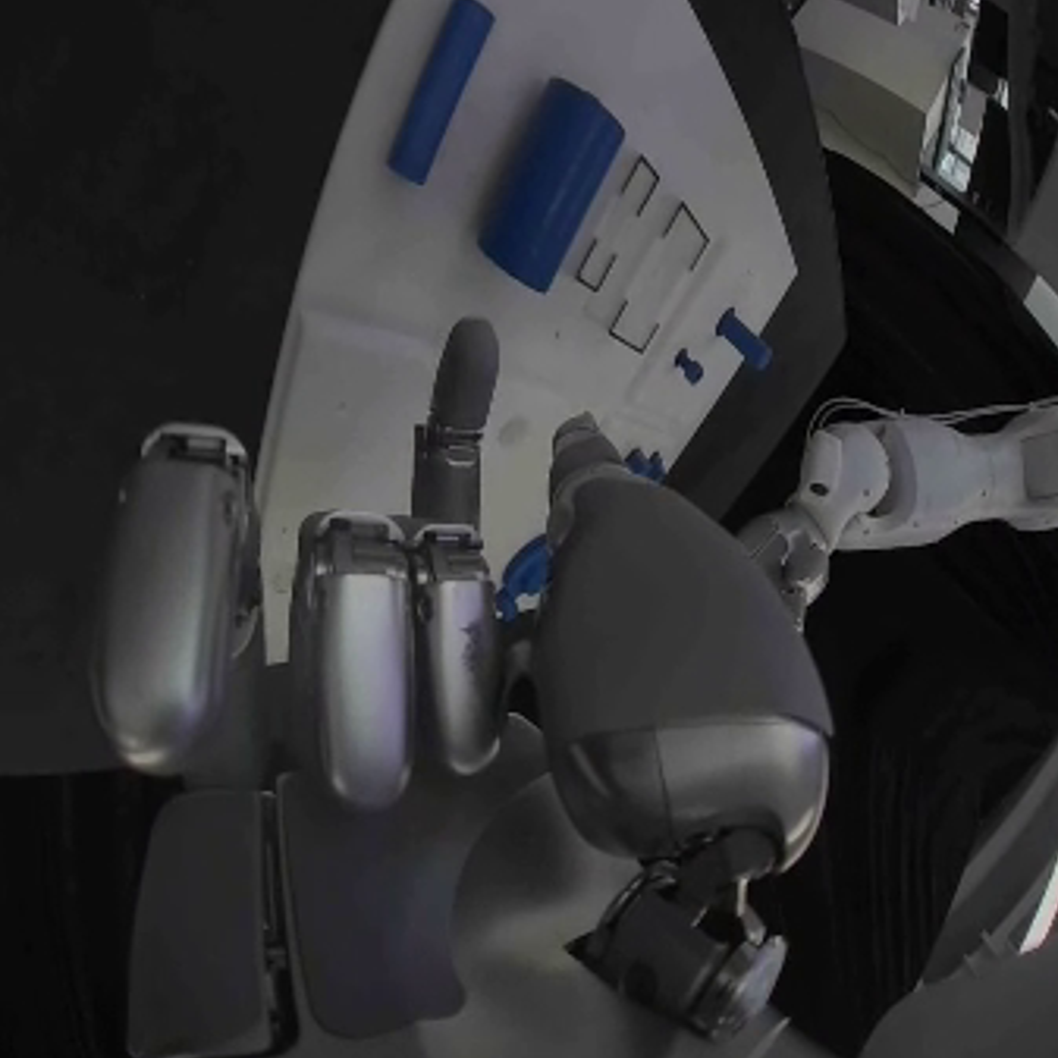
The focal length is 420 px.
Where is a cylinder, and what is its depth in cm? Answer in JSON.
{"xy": [554, 186], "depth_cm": 13.3}
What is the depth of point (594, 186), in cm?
13.8
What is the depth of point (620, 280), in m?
0.197
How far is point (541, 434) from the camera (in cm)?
24.9
